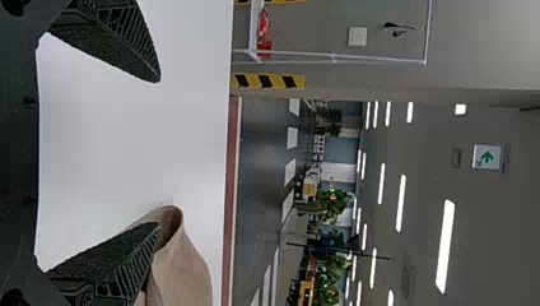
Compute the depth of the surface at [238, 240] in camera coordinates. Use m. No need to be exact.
3.43 m

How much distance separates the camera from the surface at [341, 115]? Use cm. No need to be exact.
1399 cm

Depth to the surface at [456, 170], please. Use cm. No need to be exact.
364 cm

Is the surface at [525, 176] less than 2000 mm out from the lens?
No

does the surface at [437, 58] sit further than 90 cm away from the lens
Yes

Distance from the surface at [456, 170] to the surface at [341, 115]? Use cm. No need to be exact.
1062 cm

